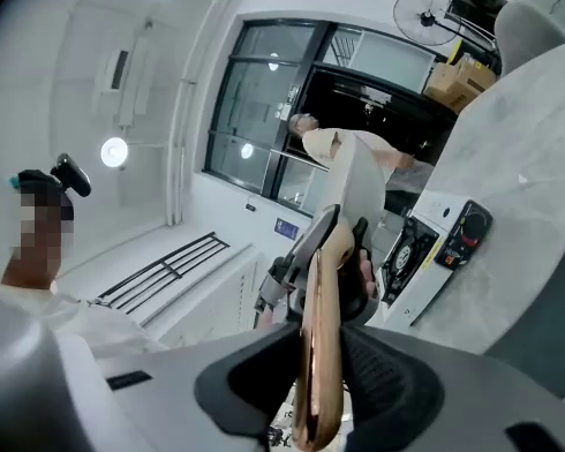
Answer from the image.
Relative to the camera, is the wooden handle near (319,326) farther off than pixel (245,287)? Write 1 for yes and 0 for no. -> 0
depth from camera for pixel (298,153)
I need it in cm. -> 278.7 cm
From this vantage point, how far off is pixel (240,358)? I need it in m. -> 0.061 m
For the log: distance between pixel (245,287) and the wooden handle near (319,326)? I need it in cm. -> 402.8 cm
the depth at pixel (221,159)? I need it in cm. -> 358.2 cm
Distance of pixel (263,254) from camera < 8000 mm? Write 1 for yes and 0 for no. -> 1
